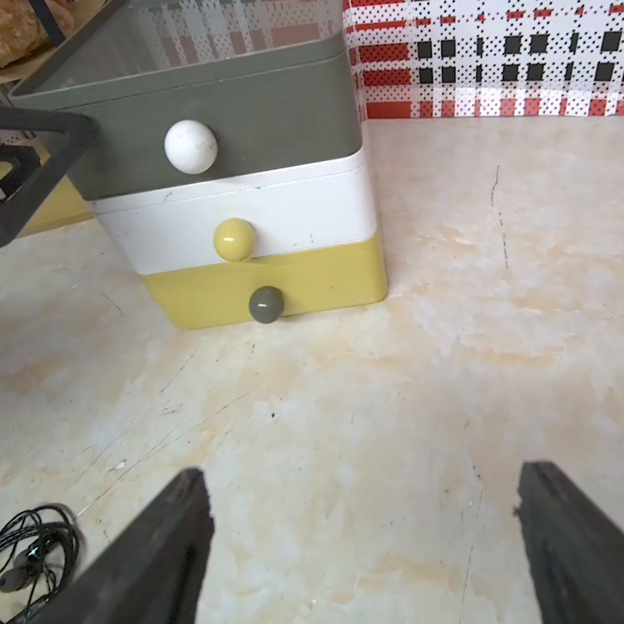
Input: What's the distance between the gripper's fingertips and the round white knob located at x=187, y=140?
Output: It's 0.216 metres.
Input: What depth does the camera see the drawer located at x=308, y=207 at?
Output: That's 0.308 metres.
Input: Would you say the yellow knob located at x=235, y=234 is less than 0.6 metres from the gripper's fingertips? Answer yes or no.
Output: yes
Input: Estimate the distance between the fingertips and the glossy round knob located at x=264, y=301.
Output: Around 0.265 metres to the glossy round knob located at x=264, y=301.
Input: what sideways move puts the gripper in line with the drawer located at x=308, y=207?
Output: That's 0.040 metres left.
